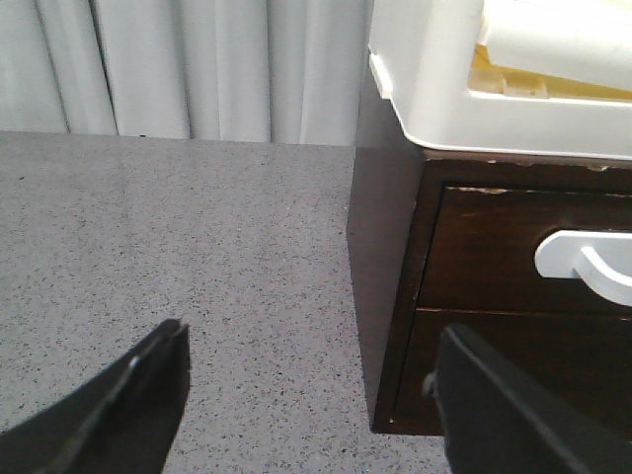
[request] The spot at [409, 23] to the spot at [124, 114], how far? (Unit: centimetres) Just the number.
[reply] 55.7
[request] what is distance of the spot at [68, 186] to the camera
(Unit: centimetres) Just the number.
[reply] 60.0
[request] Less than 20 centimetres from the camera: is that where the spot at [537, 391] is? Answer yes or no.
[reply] Yes.
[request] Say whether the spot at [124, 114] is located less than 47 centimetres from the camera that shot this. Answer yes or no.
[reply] No.
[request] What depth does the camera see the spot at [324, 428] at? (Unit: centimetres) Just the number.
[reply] 34.2
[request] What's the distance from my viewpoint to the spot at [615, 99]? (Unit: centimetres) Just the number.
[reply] 23.2
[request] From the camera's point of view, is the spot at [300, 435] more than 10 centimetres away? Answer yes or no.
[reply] Yes.
